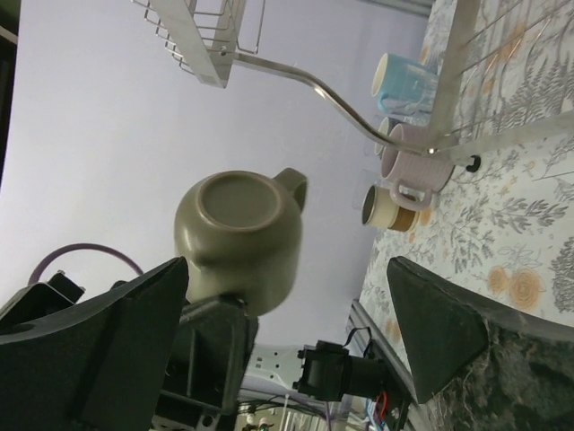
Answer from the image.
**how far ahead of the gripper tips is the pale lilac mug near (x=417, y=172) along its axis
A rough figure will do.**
31 centimeters

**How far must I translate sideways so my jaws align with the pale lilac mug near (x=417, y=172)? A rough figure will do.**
19 centimeters right

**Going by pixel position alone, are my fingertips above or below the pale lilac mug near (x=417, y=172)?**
below

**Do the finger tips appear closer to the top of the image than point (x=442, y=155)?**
no

